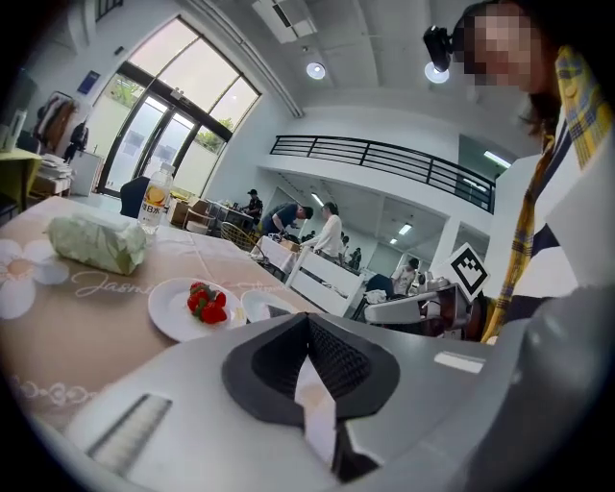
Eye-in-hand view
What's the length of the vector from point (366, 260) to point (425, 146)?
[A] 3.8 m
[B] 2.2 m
A
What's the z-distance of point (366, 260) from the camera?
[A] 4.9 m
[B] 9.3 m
A
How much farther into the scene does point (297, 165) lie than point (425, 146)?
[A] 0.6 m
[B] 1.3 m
B
